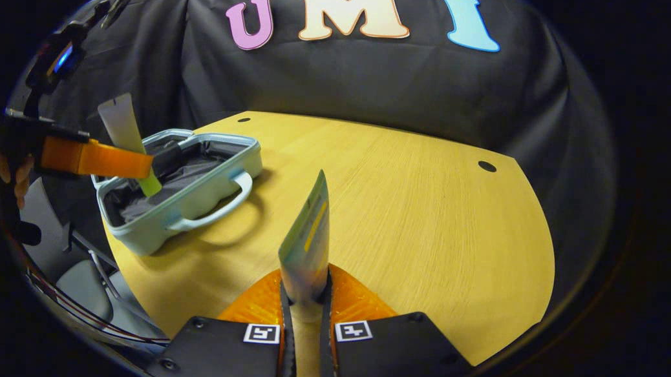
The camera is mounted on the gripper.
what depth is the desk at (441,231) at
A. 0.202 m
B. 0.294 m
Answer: B
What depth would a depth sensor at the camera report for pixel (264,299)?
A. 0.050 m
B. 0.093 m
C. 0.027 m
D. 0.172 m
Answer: B
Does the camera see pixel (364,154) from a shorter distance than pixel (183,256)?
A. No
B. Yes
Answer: A
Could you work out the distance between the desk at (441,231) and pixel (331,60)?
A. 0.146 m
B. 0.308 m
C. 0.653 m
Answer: C
